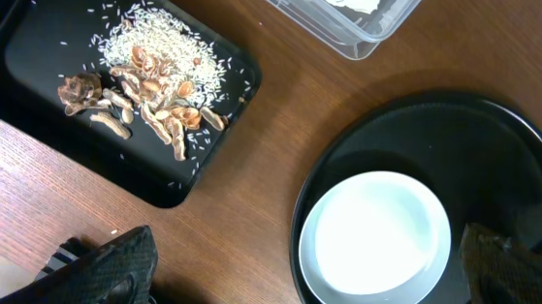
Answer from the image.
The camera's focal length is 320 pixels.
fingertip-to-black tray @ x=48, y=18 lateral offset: 276 mm left.
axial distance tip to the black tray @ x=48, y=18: 275 mm.
